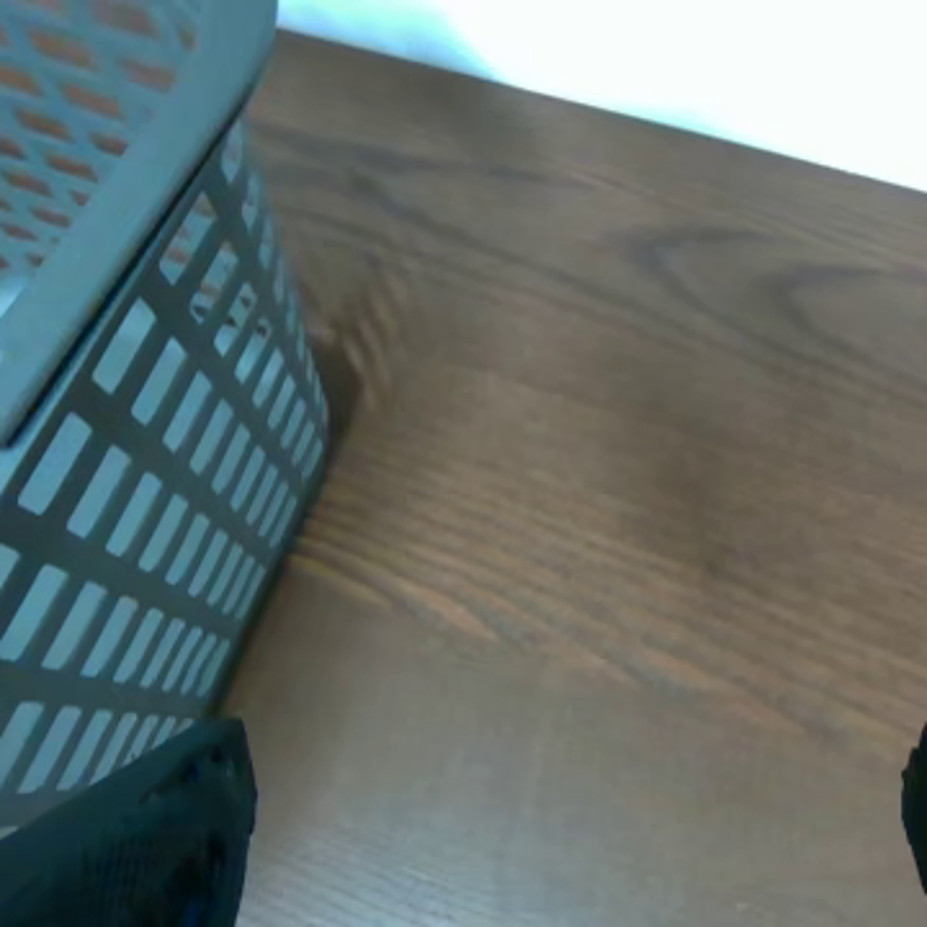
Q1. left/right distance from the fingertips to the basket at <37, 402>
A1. Around 11.4 cm to the left.

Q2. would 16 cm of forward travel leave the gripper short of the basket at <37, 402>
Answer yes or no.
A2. no

